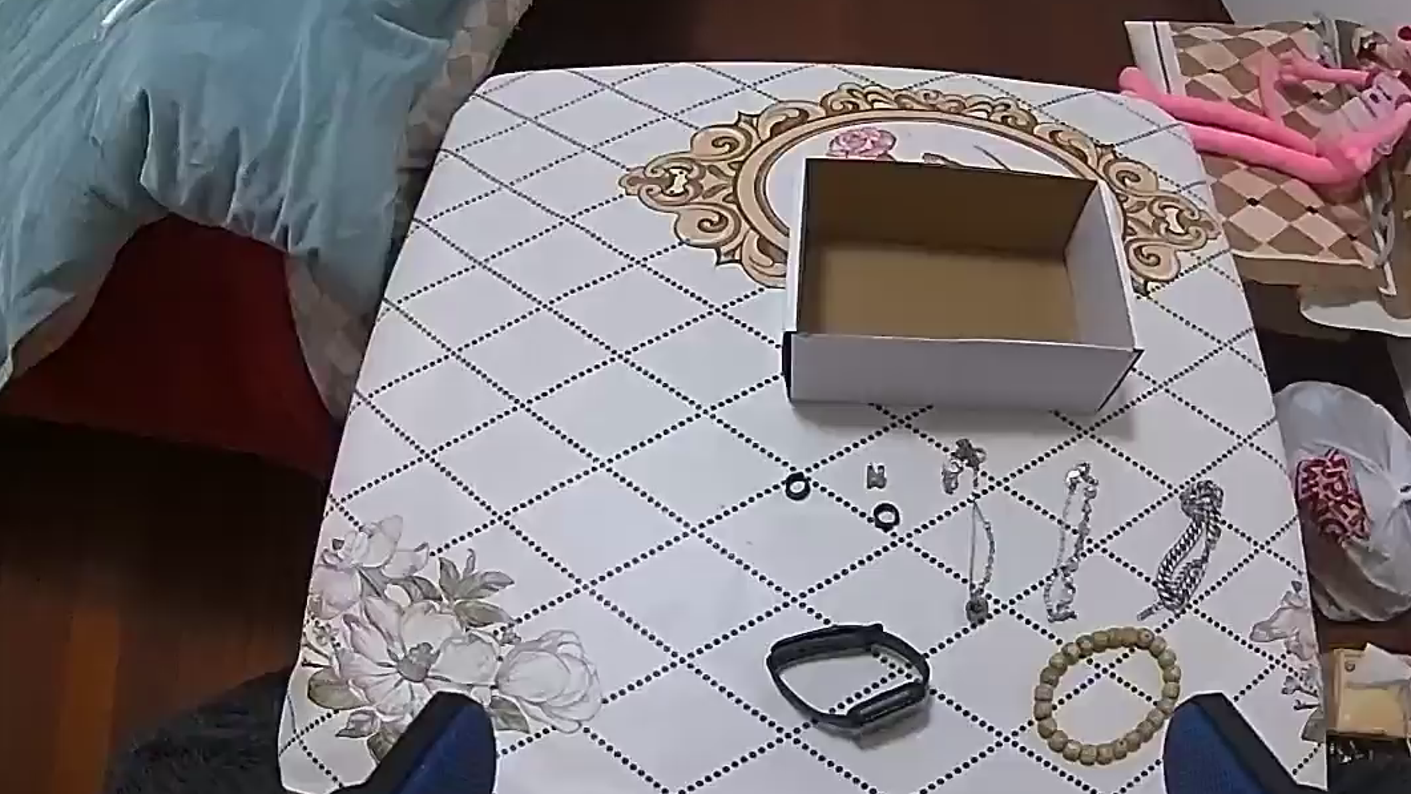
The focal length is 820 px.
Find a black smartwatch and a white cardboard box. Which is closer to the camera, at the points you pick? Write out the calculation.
Black smartwatch: pixel (835, 640), depth ~ 38.9 cm
White cardboard box: pixel (962, 286), depth ~ 48.6 cm
Compare the depths: 38.9 < 48.6
Closer: black smartwatch
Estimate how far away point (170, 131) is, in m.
0.36
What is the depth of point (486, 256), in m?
0.49
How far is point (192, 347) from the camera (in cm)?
53.9
